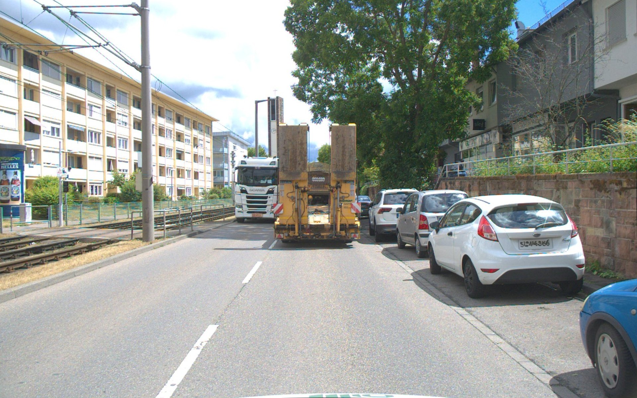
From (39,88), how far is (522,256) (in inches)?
1967

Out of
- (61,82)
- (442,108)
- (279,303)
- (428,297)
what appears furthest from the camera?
(61,82)

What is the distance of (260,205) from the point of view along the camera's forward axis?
94.7ft

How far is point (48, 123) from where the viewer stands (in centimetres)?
4926

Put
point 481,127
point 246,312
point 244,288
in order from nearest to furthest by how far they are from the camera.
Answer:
1. point 246,312
2. point 244,288
3. point 481,127

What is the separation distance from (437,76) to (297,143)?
12.3m

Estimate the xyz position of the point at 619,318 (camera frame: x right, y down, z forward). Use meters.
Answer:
(2.23, 0.88, 4.03)

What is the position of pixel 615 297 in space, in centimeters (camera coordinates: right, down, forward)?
(225, 75, 413)

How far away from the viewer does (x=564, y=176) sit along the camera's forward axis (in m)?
10.3

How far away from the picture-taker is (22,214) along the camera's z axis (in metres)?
28.5

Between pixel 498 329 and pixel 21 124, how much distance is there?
48.2m

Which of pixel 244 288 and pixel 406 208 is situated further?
pixel 406 208

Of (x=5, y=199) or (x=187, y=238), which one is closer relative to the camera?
(x=187, y=238)

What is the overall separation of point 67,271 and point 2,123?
38675 mm

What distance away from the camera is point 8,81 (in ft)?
144

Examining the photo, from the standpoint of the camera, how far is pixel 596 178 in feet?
30.0

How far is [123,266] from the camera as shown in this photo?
11536 millimetres

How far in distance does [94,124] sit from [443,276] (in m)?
54.5

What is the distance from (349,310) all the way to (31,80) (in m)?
48.1

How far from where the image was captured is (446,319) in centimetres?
667

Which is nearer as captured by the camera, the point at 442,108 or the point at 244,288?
the point at 244,288

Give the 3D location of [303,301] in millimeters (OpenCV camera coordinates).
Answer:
(-303, 1473, 7855)

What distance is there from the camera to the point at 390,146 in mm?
26758
